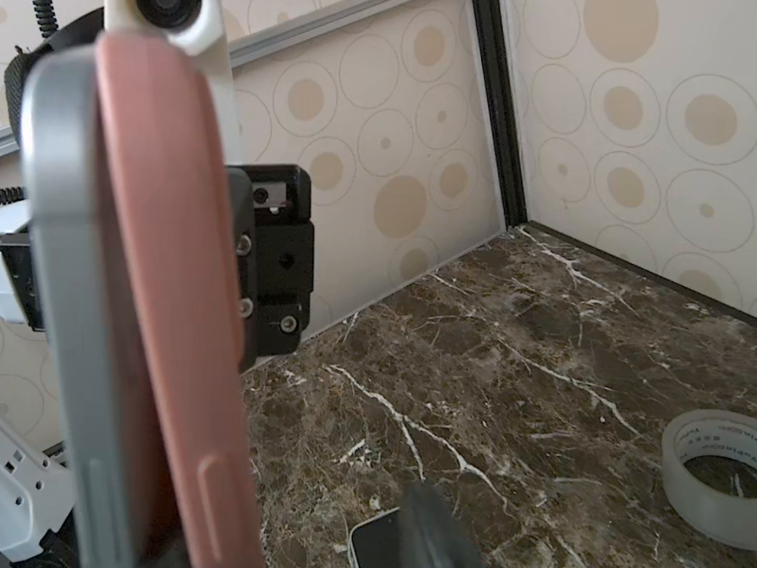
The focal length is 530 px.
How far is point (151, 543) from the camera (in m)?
0.071
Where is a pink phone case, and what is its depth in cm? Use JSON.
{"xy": [181, 258], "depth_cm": 6.1}
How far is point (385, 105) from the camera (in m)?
0.844
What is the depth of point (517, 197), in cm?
95.8
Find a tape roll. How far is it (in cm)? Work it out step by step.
Pixel: (745, 522)
Edges: (722, 542), (742, 415)
Span in the image = sqrt((742 - 722)^2 + (542 - 415)^2) = 129 px
Actual span: about 10.4 cm
Depth = focal length * actual span / span in the image = 530 * 10.4 / 129 = 42.7 cm
